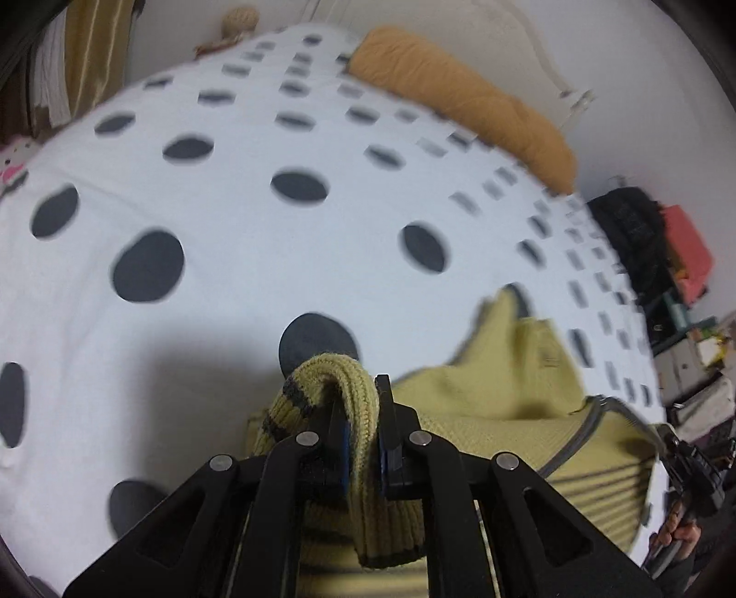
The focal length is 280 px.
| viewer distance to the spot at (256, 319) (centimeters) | 18.6 |
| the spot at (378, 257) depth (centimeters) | 26.0 |
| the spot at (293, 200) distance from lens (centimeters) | 25.5 |
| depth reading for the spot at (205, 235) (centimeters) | 19.8 |
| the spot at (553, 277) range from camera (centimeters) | 40.9 |
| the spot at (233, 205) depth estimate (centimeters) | 22.3 |
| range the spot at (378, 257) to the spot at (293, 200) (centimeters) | 10.0 |
